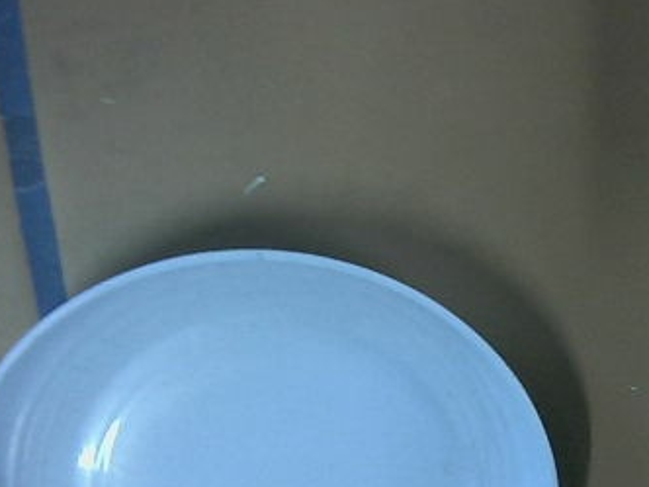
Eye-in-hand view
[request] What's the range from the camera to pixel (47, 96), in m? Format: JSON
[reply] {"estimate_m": 0.284}
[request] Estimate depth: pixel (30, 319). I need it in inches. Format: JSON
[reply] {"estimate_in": 12.1}
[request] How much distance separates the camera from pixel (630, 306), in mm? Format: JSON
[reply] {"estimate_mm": 299}
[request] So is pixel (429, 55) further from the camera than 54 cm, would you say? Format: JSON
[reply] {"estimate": false}
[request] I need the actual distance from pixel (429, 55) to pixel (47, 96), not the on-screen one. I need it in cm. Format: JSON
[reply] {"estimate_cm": 11.4}
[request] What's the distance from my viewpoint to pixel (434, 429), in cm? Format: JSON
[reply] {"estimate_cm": 31.1}
